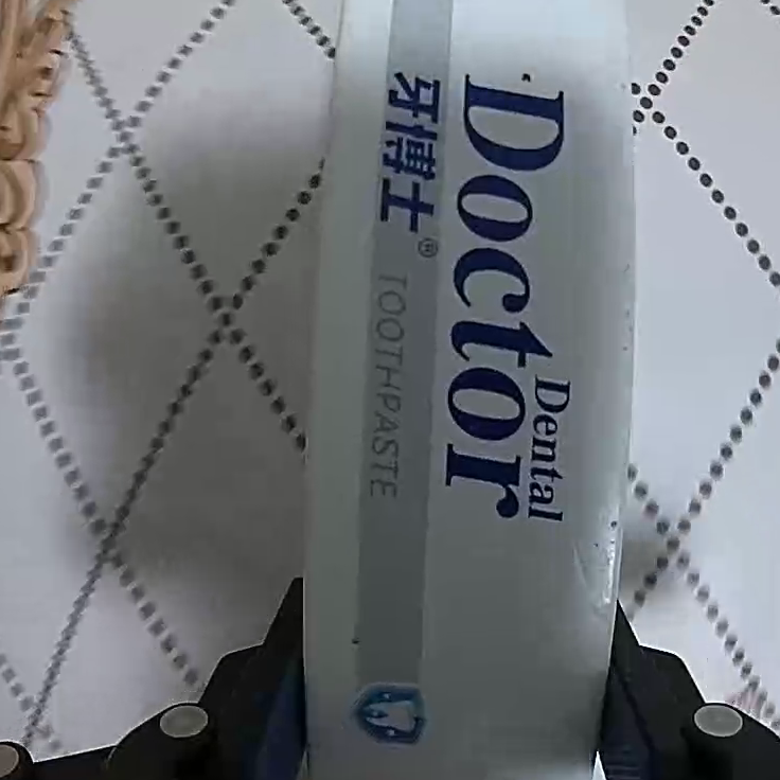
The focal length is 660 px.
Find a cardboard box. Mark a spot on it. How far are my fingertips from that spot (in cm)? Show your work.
Where the fingertips would meet: at (450, 609), depth ≈ 12.9 cm
Cardboard box: at (467, 447), depth ≈ 8.1 cm
Ahead = object depth - fingertip depth = 8.1 - 12.9 = -4.8 cm
Right of the fingertips ≈ 0.2 cm
Down from the fingertips ≈ -3.4 cm
Total distance = √(ahead² + right² + down²) = √((-4.8)² + 0.2² + (-3.4)²) = 5.9 cm
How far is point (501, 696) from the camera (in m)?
0.083
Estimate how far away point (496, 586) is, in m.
0.082
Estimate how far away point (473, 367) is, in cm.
8.0
